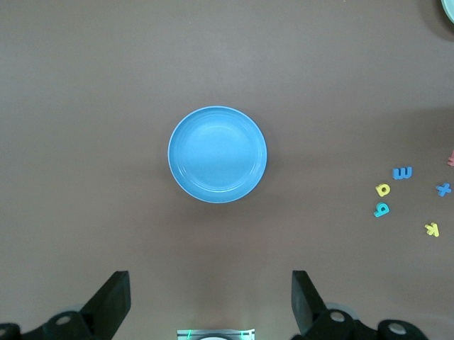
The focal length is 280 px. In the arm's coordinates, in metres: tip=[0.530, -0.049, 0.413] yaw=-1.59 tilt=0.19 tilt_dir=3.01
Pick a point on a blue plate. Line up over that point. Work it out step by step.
Blue plate: at (216, 144)
Where the gripper would land: (228, 147)
Gap right in the picture ≈ -0.023 m
Gap up in the picture ≈ 0.007 m
Picture right, in the arm's axes = (cos(yaw), sin(yaw)) = (cos(-1.59), sin(-1.59)) = (-0.019, -1.000)
Picture up, in the arm's axes = (-sin(yaw), cos(yaw)) = (1.000, -0.019)
Move = gap right * picture right + gap up * picture up = -0.023 * (-0.019, -1.000) + 0.007 * (1.000, -0.019) = (0.007, 0.023) m
New position = tip + move = (0.530, -0.049) + (0.007, 0.023) = (0.537, -0.026) m
Distance to move = sqrt(0.007^2 + 0.023^2) = 0.024 m
Lined up before the move (within 0.02 m)? 0.024 >= 0.02, so no
